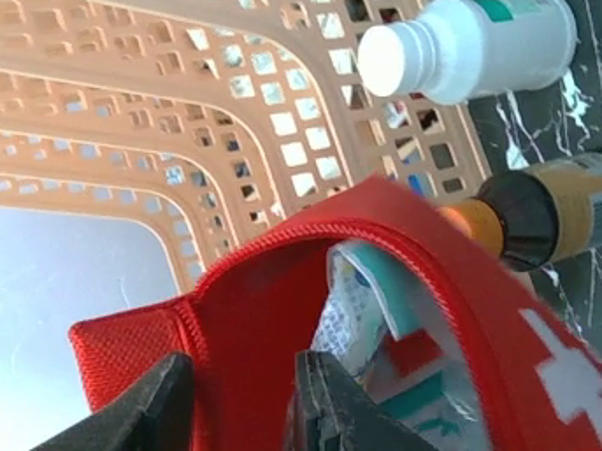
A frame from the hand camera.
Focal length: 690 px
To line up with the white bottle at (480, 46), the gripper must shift right.
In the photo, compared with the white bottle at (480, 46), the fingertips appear lower.
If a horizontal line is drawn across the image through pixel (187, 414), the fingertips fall above it.
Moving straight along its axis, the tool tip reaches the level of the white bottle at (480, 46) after 0.18 m.
